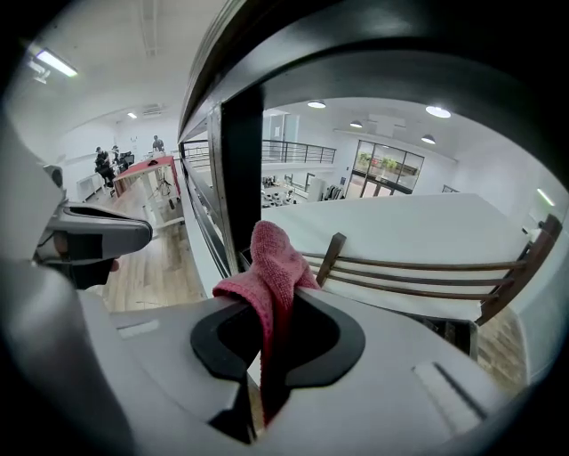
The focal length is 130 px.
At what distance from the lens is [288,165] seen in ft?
16.254

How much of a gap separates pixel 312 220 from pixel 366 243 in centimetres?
79.9

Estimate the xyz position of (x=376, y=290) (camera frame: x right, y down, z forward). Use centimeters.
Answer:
(108.5, 78.7, 128.0)

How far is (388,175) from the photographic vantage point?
500.8 cm

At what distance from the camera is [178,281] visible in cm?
76.2

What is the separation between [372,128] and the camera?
13.660ft

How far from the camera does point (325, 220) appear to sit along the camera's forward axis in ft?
5.598

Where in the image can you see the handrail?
(356, 54)

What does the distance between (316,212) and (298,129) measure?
4.620 m

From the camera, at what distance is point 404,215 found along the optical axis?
0.967 meters

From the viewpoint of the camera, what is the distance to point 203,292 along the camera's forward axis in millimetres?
736

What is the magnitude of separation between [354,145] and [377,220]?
20.892 feet

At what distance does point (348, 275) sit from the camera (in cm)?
158.2

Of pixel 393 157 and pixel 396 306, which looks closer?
pixel 396 306

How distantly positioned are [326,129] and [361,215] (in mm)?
6046

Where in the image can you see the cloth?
(271, 259)

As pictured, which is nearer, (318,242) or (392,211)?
(392,211)

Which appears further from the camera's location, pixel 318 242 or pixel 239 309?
pixel 318 242

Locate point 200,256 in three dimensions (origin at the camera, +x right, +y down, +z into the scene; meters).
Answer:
(-0.631, 0.256, 0.909)
